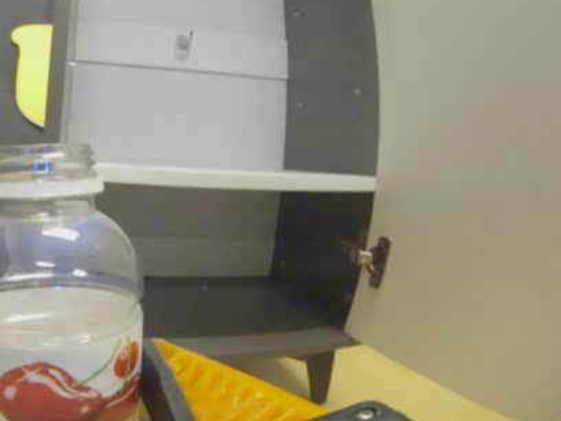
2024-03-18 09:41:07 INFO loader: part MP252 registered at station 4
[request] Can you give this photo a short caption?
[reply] Open, empty cabinet beside a clear jar
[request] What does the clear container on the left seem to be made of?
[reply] Clear plastic or glass
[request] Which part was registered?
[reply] MP252
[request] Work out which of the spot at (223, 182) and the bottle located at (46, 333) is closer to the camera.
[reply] The bottle located at (46, 333)
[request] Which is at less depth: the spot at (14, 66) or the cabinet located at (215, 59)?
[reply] The cabinet located at (215, 59)
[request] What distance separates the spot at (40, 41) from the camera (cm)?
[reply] 92.7 cm
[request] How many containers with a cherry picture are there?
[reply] One
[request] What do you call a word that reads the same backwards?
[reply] A palindrome
